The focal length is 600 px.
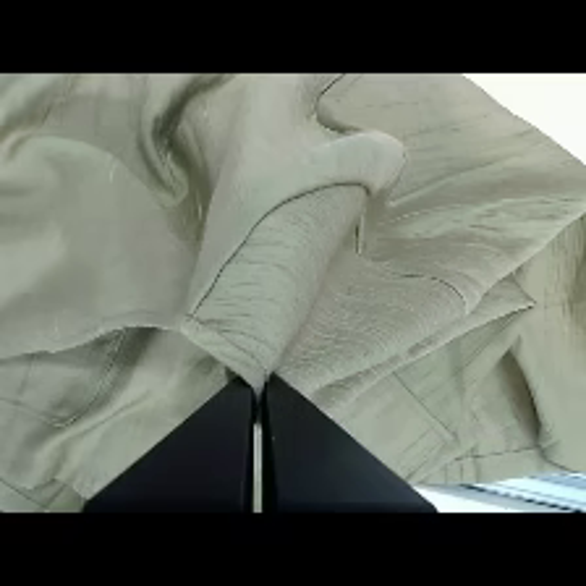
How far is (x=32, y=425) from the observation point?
0.43 metres

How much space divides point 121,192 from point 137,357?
0.398 feet

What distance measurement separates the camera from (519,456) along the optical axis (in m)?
0.39

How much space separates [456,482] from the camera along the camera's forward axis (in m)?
0.40

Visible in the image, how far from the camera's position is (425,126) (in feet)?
1.00

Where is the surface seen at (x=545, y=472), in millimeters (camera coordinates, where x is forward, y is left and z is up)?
(392, -189, -97)

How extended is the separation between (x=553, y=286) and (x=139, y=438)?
28.5 cm

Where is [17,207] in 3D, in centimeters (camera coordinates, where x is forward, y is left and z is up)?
(35.0, 13.8, 6.8)

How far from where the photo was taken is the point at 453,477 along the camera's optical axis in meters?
0.40

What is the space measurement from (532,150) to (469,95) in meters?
0.04

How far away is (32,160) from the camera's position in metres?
0.34

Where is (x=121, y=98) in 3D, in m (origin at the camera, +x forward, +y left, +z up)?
(0.329, 0.072, 0.124)

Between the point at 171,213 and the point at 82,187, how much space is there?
55mm

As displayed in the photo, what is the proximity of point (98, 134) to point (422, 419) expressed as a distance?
26.5cm

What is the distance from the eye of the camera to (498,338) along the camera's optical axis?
0.36 meters

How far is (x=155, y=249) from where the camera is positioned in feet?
1.11

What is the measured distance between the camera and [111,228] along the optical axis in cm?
34.3

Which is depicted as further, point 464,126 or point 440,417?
point 440,417

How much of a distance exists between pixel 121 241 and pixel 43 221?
49 mm

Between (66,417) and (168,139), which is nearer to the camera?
(168,139)
